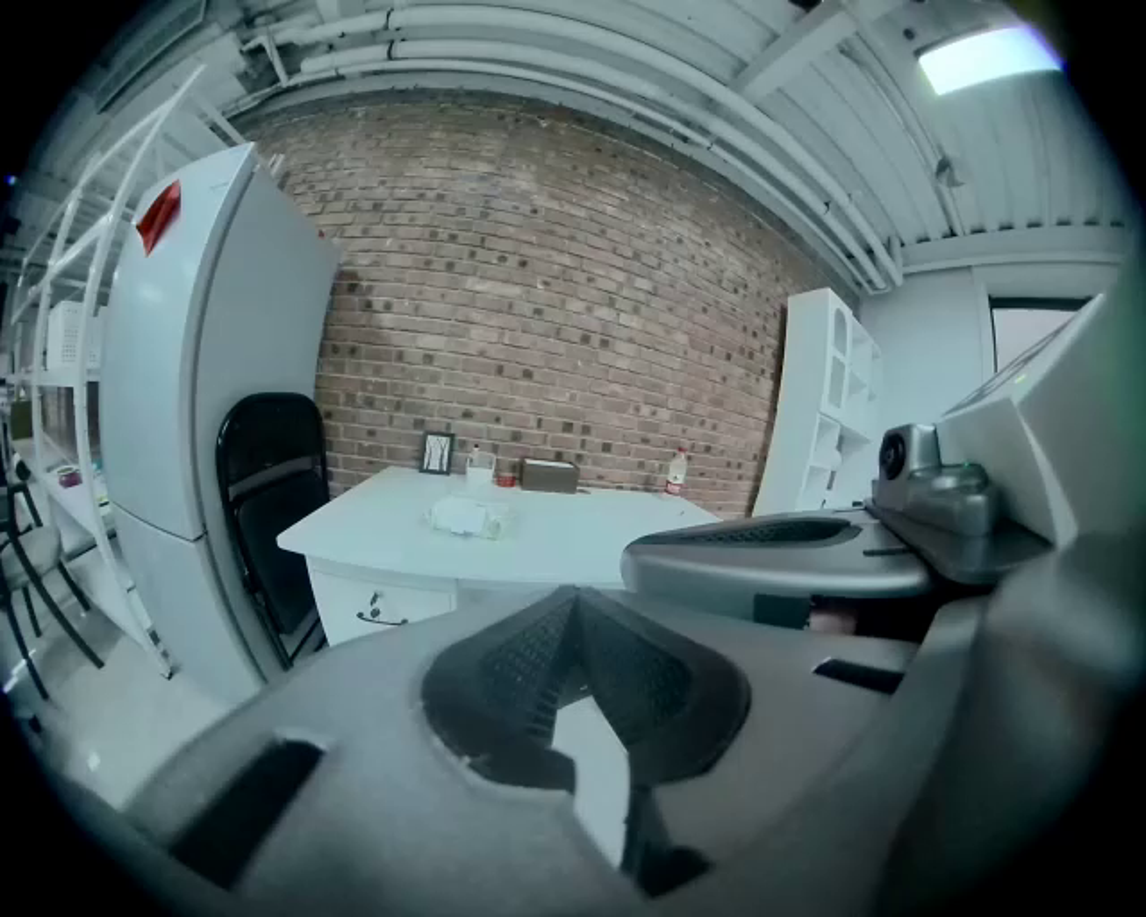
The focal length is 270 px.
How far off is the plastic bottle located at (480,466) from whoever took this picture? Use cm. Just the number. 96.4
